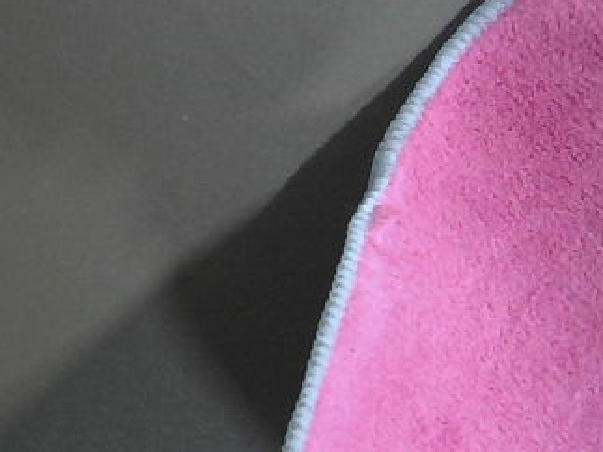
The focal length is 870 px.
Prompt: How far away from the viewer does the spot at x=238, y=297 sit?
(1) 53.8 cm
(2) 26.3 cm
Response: 2

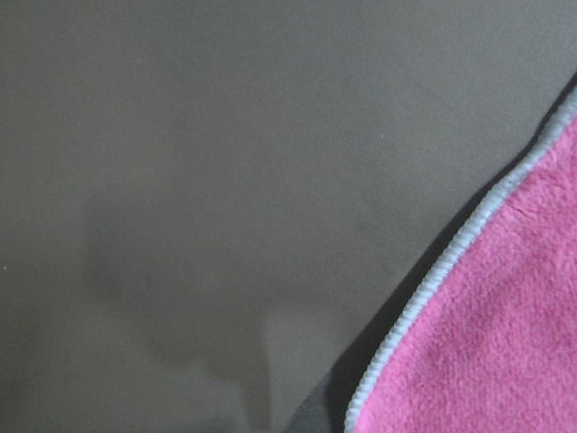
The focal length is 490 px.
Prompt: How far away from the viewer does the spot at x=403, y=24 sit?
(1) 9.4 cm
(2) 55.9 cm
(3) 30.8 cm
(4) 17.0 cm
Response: 4

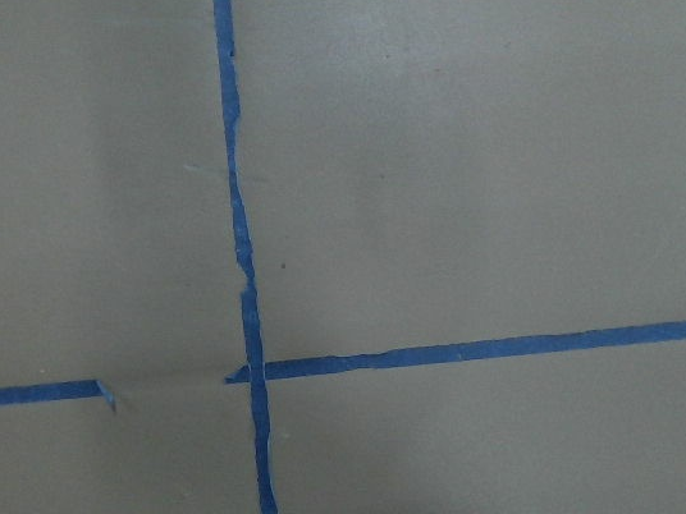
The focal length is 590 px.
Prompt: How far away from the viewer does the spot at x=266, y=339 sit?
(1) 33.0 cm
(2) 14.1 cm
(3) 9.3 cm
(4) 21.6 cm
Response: 1

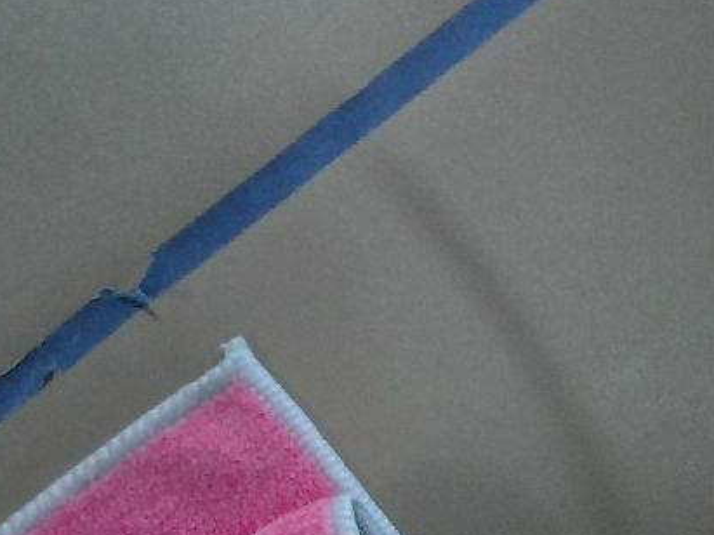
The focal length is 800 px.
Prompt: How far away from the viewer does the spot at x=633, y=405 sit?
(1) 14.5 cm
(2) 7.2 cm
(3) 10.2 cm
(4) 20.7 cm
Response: 4

